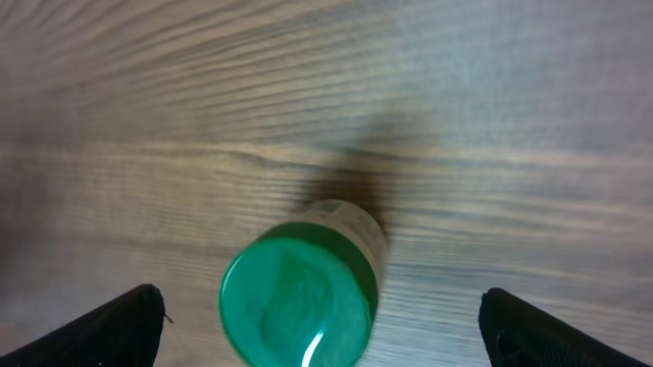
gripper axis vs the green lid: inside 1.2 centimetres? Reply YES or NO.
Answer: NO
